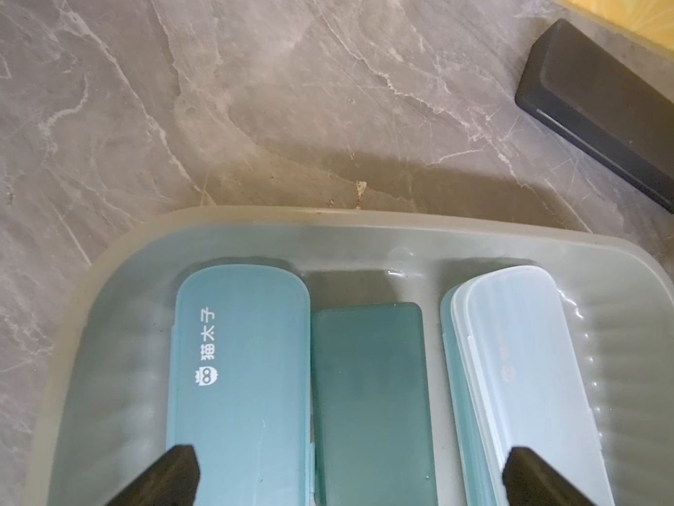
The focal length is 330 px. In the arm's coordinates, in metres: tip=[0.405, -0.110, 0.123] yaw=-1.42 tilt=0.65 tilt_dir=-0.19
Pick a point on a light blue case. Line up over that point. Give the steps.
Light blue case: pixel (240, 385)
Going straight down, the gripper lands at: (303, 398)
Error right in the picture ≈ -0.035 m
Error up in the picture ≈ 0.009 m
Picture right, in the arm's axes = (cos(yaw), sin(yaw)) = (cos(-1.42), sin(-1.42)) = (0.150, -0.989)
Picture up, in the arm's axes = (-sin(yaw), cos(yaw)) = (0.989, 0.150)
Move = error right * picture right + error up * picture up = -0.035 * (0.150, -0.989) + 0.009 * (0.989, 0.150) = (0.004, 0.036) m
Goal = tip + move = (0.405, -0.110) + (0.004, 0.036) = (0.409, -0.074) m
Length of the move = sqrt(0.004^2 + 0.036^2) = 0.036 m
Lined up before moving (within 0.02 m)? 0.036 >= 0.02, so no
